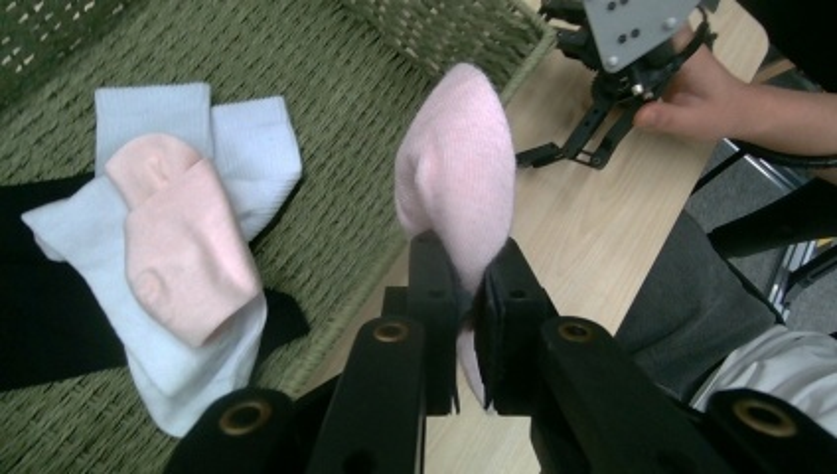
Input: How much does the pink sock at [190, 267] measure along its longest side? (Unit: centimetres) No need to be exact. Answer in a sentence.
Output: It's 12 centimeters long.
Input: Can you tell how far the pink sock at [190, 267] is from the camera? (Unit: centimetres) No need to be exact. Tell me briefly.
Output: 23 centimeters.
